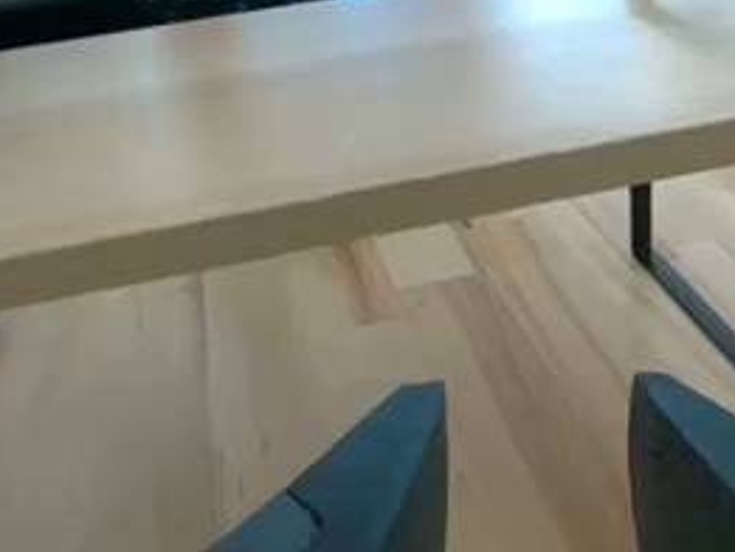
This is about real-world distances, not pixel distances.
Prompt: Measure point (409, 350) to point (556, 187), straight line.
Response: ~214 mm

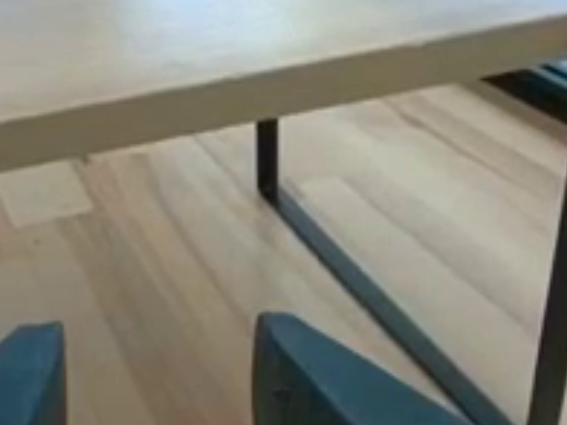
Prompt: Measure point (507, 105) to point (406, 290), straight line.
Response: ~196 mm

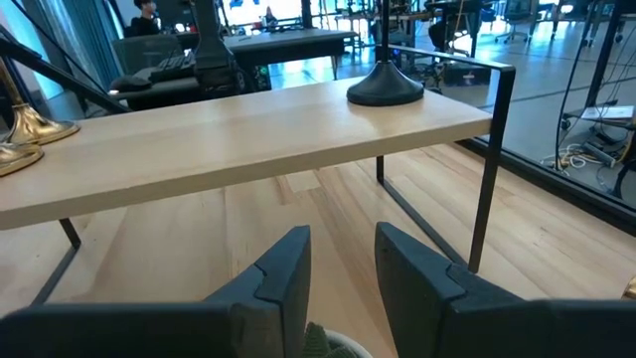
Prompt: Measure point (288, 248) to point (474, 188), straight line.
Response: ~397 mm

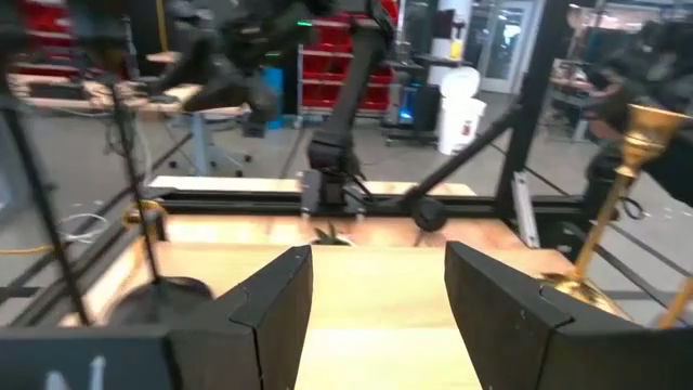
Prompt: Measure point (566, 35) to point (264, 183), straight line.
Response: ~653 mm

